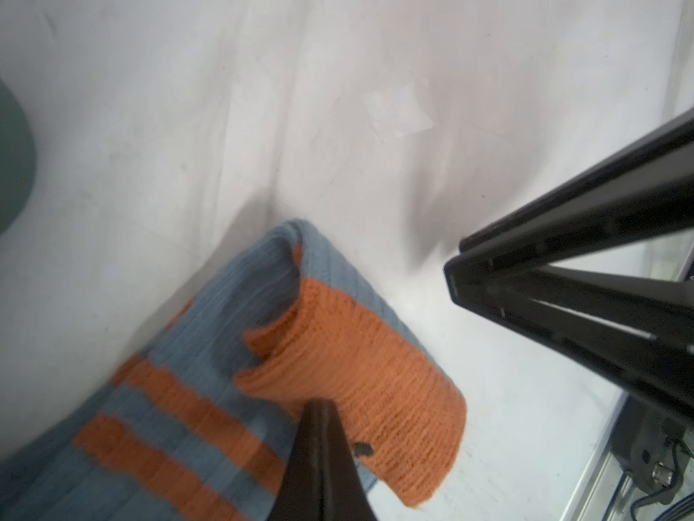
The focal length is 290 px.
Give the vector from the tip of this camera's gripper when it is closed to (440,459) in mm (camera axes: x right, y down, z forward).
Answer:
(39, 11, 4)

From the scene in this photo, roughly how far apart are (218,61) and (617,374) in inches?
5.29

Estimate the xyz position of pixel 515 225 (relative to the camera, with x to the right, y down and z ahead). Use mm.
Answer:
(48, -9, 90)

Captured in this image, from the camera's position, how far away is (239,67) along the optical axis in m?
0.09

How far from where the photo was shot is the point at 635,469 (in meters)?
0.19

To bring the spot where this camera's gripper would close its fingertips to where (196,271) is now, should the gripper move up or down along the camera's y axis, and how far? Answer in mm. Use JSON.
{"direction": "up", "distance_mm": 46}

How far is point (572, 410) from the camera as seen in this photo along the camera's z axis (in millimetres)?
177

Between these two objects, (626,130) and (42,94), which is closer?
(42,94)

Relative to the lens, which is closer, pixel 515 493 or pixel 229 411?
pixel 229 411

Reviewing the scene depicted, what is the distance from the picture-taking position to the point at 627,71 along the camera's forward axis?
17.8 centimetres

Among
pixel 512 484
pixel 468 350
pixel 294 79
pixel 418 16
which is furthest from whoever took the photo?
pixel 512 484

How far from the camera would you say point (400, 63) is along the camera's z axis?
0.368 ft

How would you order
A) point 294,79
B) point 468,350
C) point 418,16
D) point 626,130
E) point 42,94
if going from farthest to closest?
point 626,130 → point 468,350 → point 418,16 → point 294,79 → point 42,94

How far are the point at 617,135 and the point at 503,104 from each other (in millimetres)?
90

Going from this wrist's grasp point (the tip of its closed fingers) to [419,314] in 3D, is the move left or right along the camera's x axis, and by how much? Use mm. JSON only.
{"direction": "right", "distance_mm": 39}

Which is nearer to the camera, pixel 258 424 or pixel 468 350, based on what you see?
pixel 258 424

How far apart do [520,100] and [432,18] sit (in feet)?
0.18

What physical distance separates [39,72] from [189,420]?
0.313 feet

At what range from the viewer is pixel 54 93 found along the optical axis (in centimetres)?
6.8

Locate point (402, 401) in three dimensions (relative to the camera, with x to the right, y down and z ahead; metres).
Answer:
(0.017, 0.041, 0.095)

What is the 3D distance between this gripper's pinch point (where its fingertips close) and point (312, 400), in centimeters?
1.3

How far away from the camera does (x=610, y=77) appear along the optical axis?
17.1 centimetres

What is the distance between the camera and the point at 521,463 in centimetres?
16.0

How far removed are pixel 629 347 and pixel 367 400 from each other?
6.7cm

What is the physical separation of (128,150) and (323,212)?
6.0 centimetres

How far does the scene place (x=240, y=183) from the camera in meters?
0.09

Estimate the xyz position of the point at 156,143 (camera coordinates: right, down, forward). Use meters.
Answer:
(-0.055, -0.031, 0.078)
